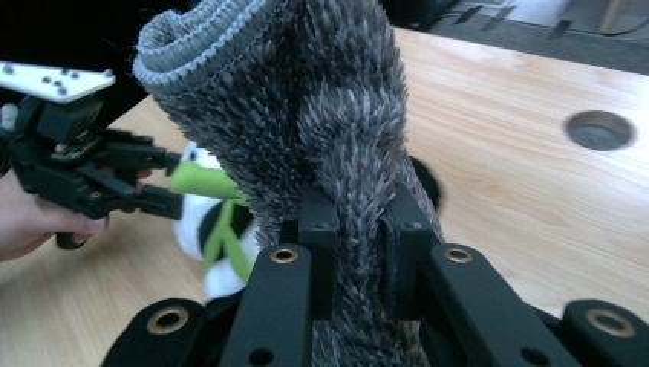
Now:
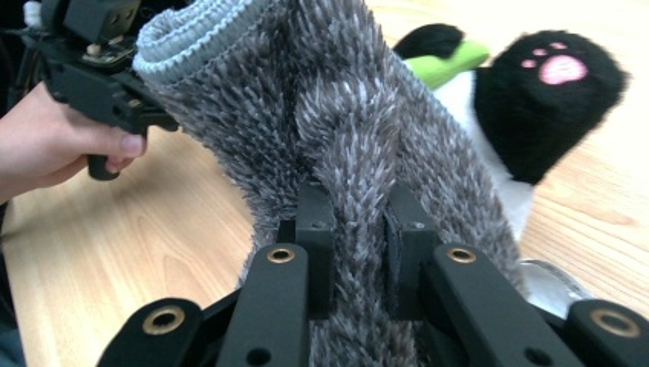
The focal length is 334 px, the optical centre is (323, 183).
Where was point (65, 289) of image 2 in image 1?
[33, 354]
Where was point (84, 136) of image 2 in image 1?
[52, 218]
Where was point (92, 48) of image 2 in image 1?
[60, 146]
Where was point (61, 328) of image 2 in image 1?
out of view
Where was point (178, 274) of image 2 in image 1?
hidden
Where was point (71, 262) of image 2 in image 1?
[40, 325]
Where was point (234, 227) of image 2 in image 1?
[194, 286]
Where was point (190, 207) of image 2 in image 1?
[155, 268]
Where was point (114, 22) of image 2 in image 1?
[79, 125]
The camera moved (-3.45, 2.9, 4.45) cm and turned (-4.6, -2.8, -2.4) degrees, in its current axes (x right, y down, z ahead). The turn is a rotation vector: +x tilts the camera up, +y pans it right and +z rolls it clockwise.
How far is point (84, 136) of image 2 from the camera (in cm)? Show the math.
In image 1: (52, 218)
Lens distortion: small
Corrected for the turn = (52, 218) rotated by (4.6, 2.8, 2.4) degrees = (78, 180)
Shift in y = 180 - 136 = 44 px
Pixels from centre = 180 - 183 = -3 px
Depth = (focal length · move down - pixels from centre · move ahead) / shift = (334 · 2.9 - (-3) · 4.45) / 44 = (968.6 - (-13.35)) / 44 = 981.95 / 44 = 22.3 cm
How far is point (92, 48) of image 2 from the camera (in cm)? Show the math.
In image 1: (60, 146)
Lens distortion: small
Corrected for the turn = (60, 146) rotated by (4.6, 2.8, 2.4) degrees = (85, 110)
Shift in y = 110 - 48 = 62 px
Pixels from centre = 110 - 183 = -73 px
Depth = (focal length · move down - pixels from centre · move ahead) / shift = (334 · 2.9 - (-73) · 4.45) / 62 = (968.6 - (-324.85)) / 62 = 1293.45 / 62 = 20.9 cm
